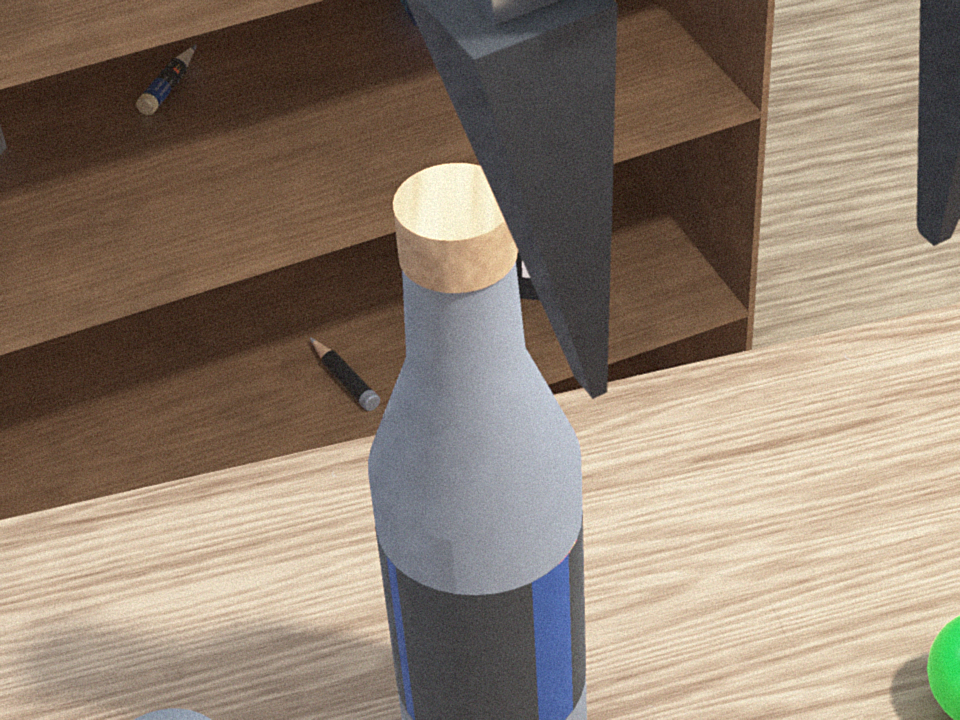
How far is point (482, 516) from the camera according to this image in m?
0.50

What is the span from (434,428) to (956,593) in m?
0.25

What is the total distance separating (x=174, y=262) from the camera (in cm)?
131.9

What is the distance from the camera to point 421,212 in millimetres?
461

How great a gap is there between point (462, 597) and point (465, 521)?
30 mm

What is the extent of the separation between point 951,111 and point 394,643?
29.6 cm

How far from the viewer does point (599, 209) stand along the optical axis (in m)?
0.29

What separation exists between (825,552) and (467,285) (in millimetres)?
262

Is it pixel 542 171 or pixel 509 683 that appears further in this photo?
pixel 509 683

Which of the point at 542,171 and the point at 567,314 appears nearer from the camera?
the point at 542,171

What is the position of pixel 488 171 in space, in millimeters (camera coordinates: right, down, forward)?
(1, -29, 290)

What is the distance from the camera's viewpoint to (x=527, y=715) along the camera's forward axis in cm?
56.5

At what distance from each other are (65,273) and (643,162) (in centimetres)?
56.8

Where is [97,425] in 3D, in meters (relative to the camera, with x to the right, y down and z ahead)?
(-0.304, 0.052, 1.494)

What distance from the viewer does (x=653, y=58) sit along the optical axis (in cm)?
146.6

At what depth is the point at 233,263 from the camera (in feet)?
4.31

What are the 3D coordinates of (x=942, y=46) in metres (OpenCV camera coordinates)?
(0.078, -0.053, 0.317)

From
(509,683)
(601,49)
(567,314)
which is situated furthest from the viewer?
(509,683)

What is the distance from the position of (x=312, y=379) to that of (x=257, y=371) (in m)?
0.05

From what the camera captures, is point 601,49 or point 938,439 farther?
point 938,439

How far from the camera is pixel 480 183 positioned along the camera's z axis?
18.41 inches

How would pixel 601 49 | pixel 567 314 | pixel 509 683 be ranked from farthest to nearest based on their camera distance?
1. pixel 509 683
2. pixel 567 314
3. pixel 601 49

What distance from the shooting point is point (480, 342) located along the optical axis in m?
0.48
